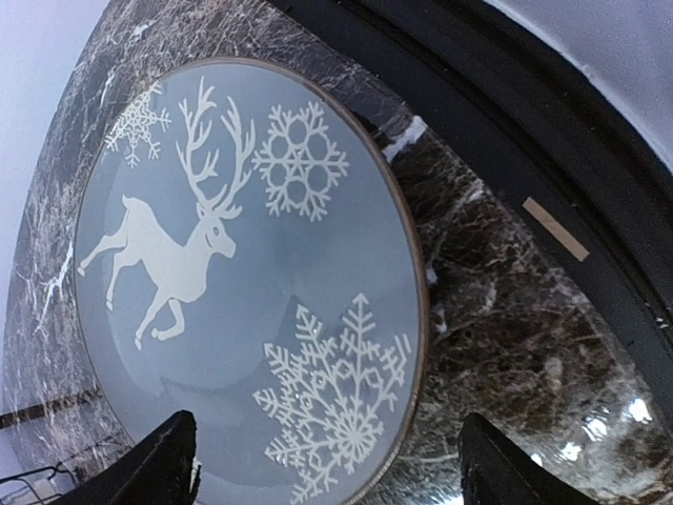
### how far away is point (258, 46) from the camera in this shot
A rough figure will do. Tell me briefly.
Around 6 in.

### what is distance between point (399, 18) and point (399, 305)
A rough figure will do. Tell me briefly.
I get 5 in.

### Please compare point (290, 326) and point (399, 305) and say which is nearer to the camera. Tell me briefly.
Closer: point (399, 305)

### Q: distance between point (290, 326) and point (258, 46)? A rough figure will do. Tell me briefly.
Around 5 in, point to point.

